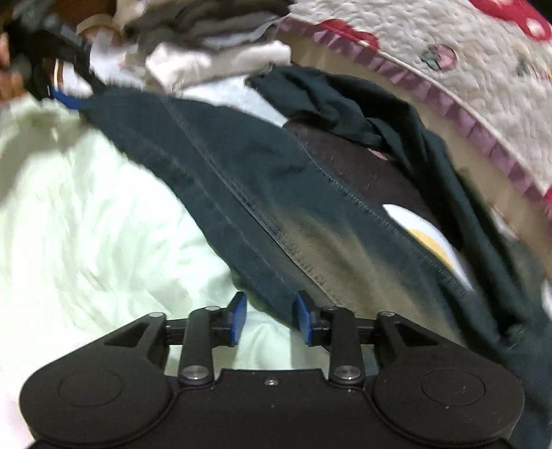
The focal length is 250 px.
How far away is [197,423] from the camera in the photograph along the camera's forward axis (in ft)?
0.131

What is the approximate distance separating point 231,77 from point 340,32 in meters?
0.291

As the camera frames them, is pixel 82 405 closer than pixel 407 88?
Yes

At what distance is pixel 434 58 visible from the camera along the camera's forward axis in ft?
1.127

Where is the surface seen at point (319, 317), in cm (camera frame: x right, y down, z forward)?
(2.0, 3.2, 9.9)

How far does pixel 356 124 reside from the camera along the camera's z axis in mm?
385

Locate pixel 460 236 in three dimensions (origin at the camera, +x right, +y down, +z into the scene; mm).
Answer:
(263, -1, 285)

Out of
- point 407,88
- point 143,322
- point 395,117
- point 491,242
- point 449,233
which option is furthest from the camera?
point 407,88

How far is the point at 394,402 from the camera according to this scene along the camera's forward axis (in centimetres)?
4.3

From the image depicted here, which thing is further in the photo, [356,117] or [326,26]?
[326,26]

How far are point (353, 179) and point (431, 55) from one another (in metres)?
0.365

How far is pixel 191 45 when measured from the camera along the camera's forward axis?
0.370 meters

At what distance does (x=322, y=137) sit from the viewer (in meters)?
0.367

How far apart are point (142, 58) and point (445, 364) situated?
0.622 m

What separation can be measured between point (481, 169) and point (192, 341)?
58.8 centimetres

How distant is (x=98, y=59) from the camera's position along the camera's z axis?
455 mm

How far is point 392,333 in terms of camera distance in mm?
75

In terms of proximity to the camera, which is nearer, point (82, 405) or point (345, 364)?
point (82, 405)

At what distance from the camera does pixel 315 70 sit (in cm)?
43.8

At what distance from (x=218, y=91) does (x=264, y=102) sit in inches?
3.43

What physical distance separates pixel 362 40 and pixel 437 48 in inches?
7.03

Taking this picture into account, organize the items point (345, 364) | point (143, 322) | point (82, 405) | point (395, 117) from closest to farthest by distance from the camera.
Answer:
point (82, 405)
point (345, 364)
point (143, 322)
point (395, 117)

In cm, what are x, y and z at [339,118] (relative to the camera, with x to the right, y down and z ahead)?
(11.5, -19.9, 38.6)
